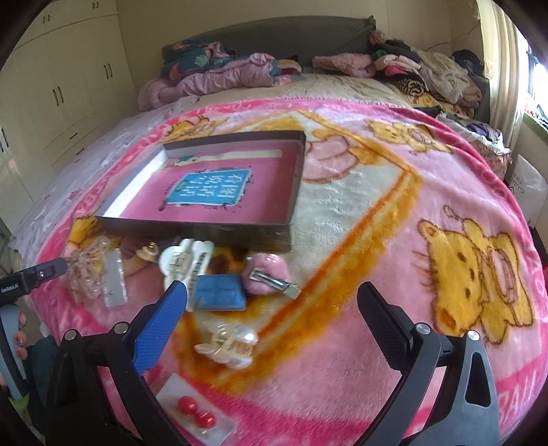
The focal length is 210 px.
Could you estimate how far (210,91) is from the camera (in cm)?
114.1

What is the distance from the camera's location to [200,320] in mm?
175

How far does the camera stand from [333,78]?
111.3 cm

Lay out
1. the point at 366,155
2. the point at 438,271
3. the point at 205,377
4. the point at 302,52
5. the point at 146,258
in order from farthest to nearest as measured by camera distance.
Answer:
the point at 302,52
the point at 366,155
the point at 146,258
the point at 438,271
the point at 205,377

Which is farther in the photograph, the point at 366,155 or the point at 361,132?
the point at 361,132

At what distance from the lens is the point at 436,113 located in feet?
3.177

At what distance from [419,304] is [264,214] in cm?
19.7

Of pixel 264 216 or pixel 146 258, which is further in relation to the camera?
pixel 264 216

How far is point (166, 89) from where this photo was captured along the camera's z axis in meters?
1.167

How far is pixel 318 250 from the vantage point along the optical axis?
0.676ft

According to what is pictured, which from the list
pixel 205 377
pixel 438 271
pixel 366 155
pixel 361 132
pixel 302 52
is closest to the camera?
pixel 205 377

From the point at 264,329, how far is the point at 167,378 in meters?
0.105

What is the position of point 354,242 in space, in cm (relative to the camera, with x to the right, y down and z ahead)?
(8.4, 1.7, 20.3)

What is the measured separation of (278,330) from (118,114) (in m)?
2.990

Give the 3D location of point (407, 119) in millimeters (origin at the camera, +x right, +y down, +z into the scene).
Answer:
(392, -305, 461)

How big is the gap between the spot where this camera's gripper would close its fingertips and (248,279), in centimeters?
4.4

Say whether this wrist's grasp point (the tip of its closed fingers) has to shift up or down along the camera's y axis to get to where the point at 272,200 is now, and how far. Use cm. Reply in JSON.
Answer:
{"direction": "up", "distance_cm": 6.8}

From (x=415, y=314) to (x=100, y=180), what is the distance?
2.301 ft

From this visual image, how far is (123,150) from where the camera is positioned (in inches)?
23.16

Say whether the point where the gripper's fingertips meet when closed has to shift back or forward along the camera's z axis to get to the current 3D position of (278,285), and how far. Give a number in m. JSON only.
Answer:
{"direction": "forward", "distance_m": 0.042}

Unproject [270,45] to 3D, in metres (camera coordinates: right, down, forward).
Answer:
(-0.014, -1.640, 1.406)

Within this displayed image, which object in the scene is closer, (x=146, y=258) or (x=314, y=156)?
(x=146, y=258)

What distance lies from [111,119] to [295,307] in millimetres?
2912

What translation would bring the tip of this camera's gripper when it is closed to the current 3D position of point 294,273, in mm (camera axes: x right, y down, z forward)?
(20, 9, 64)

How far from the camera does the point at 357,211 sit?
23.4 cm

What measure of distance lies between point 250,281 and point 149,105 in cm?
176.0

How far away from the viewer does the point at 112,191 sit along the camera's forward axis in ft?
1.198
